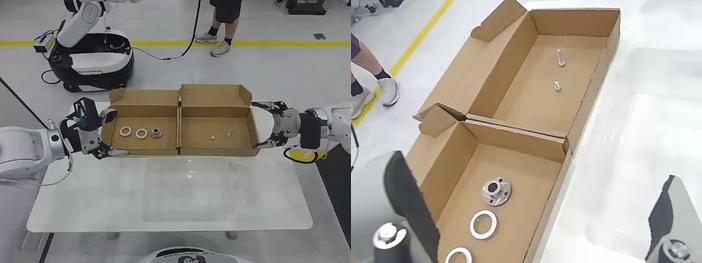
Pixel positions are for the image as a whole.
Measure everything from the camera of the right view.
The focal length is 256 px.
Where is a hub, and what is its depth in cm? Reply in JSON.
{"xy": [495, 191], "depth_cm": 46.3}
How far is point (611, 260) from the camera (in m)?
0.369
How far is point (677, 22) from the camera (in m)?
0.539
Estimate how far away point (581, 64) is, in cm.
55.5
